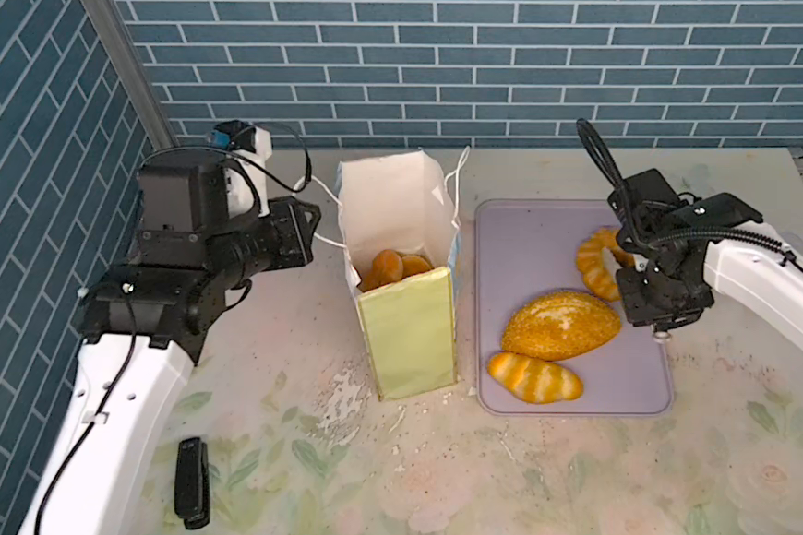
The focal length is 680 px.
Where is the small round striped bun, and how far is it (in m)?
(394, 265), 0.981 m
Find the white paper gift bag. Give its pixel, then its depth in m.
(405, 201), 0.940 m
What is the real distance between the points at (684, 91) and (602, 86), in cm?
14.5
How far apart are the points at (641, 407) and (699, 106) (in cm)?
56.7
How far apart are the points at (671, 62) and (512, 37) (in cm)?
27.3
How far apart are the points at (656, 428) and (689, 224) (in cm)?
40.1
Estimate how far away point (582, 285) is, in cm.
104.6
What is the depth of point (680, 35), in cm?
109.6
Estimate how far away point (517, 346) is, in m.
0.96
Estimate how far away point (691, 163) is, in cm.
125.4
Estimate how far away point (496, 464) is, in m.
0.88
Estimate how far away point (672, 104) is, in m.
1.21
